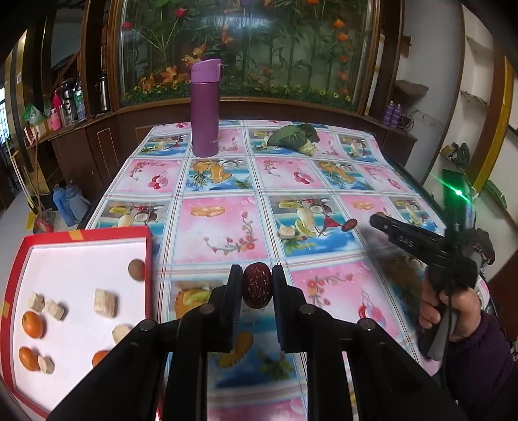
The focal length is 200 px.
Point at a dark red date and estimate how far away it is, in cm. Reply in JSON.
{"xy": [257, 287], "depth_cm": 11.2}
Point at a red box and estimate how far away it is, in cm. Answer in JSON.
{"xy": [87, 234], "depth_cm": 20.2}
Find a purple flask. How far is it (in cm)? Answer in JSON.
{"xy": [205, 107], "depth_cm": 35.8}
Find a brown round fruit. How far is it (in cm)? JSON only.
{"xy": [136, 269], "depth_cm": 19.2}
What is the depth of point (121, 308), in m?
0.168
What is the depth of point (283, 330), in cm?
7.0
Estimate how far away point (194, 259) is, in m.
0.242
